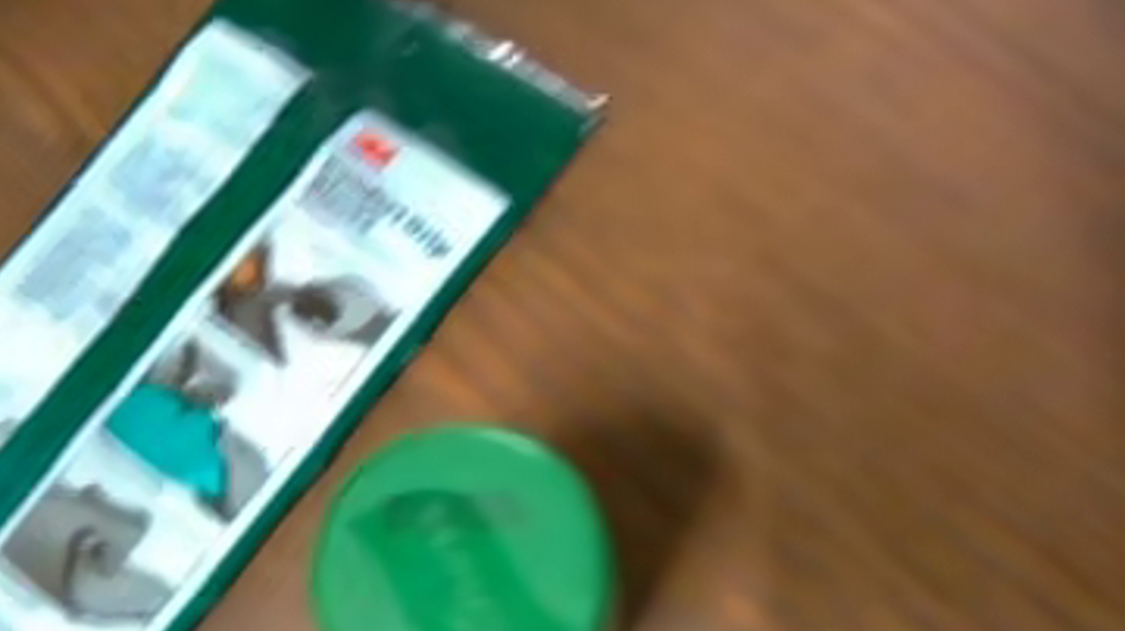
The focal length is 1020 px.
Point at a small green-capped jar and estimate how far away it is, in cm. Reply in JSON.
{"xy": [460, 576], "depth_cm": 21.8}
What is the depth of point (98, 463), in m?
0.306
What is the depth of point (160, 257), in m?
0.326
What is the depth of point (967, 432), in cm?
29.5
